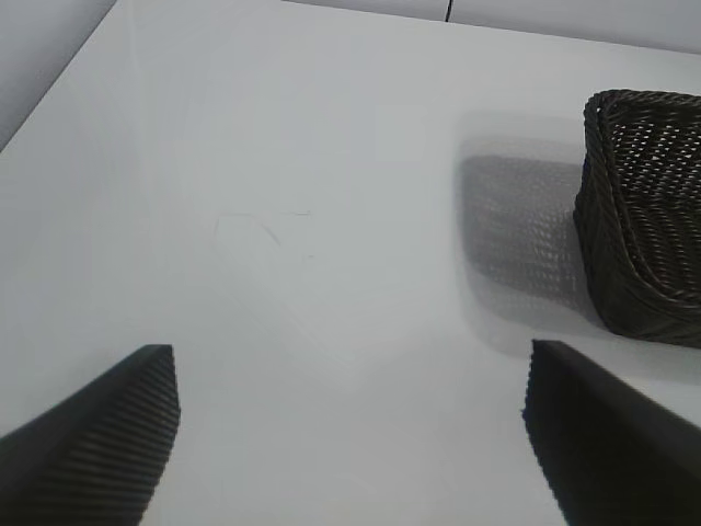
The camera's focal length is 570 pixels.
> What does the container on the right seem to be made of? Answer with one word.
Wicker
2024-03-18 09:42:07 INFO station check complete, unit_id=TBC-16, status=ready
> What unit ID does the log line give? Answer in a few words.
TBC-16
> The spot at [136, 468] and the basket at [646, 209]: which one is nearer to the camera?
The spot at [136, 468].
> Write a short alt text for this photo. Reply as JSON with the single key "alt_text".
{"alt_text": "A dark woven basket at the right edge of a white surface, with two dark gripper fingers in the lower corners"}
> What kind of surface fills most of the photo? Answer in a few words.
A plain white tabletop
